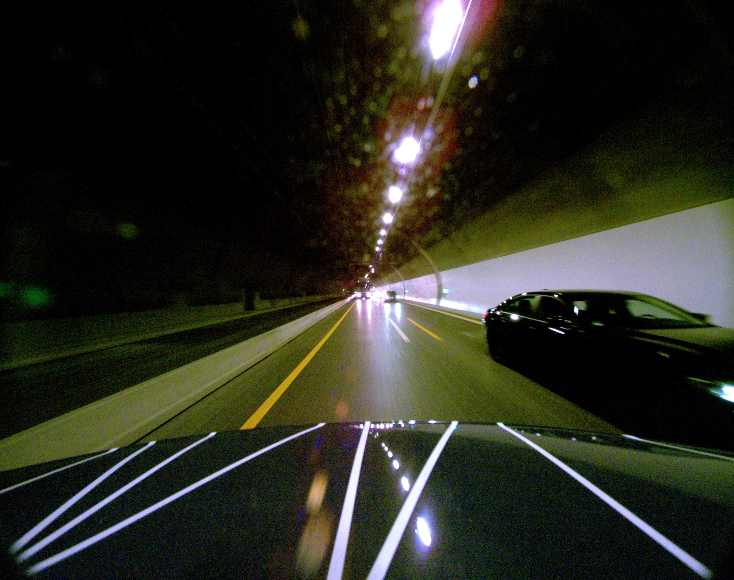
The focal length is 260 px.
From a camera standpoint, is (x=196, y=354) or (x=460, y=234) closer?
(x=196, y=354)

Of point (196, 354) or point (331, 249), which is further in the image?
point (331, 249)

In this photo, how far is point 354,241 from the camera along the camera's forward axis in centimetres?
3327

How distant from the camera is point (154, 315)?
12.0 meters

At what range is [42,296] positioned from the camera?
7.99 metres

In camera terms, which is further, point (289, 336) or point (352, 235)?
point (352, 235)

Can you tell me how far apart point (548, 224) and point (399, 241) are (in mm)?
18189

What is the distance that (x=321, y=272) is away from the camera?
51053 mm

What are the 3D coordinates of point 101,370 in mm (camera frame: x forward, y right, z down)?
(5991, -6211, 1806)

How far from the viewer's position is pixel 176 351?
776 cm

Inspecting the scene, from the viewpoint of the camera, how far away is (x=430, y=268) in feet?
83.2

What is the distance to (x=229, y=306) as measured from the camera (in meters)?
18.5

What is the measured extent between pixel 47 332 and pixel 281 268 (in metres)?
20.8

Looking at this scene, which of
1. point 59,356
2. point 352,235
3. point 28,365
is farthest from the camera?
point 352,235

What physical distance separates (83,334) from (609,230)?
54.9 ft

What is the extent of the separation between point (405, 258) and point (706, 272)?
2654cm

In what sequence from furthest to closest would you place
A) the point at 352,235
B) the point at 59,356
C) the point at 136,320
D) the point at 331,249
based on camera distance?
the point at 331,249 > the point at 352,235 > the point at 136,320 > the point at 59,356

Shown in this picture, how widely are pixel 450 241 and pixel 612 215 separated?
10.3 meters

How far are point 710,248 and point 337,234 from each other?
26.6 meters

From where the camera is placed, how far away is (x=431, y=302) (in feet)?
87.2

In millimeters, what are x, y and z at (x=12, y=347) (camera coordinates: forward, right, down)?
(7103, -9821, 1502)

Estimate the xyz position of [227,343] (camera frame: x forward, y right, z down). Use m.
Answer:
(8.88, -4.86, 1.73)

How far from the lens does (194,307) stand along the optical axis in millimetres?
14820
